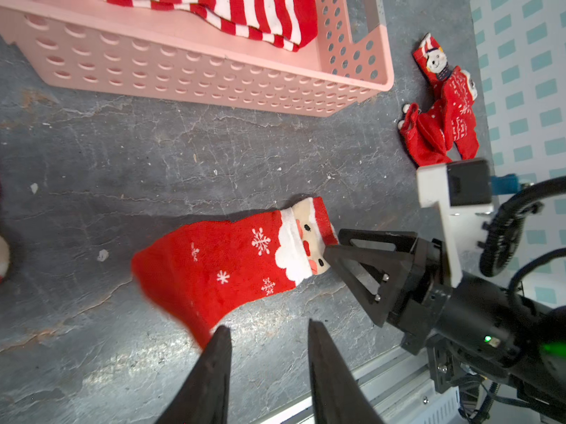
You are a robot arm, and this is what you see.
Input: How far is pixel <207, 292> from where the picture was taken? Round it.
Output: 7 inches
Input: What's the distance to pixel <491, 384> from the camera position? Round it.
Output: 17 inches
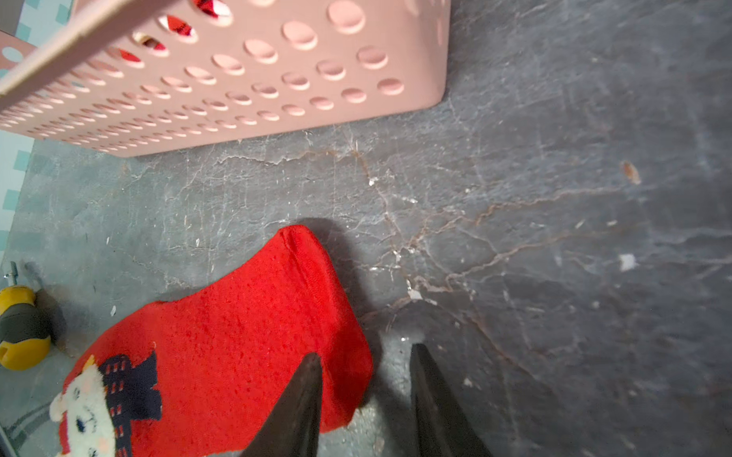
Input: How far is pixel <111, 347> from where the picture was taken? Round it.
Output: 7 inches
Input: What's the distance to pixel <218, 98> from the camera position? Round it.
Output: 4 inches
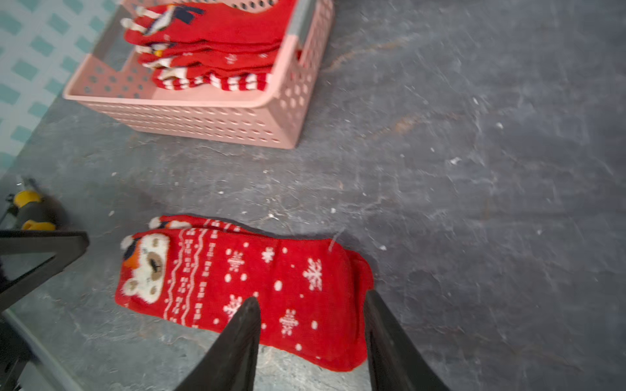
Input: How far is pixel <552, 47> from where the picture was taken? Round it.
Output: 8 inches
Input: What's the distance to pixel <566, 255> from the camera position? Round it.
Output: 6 inches
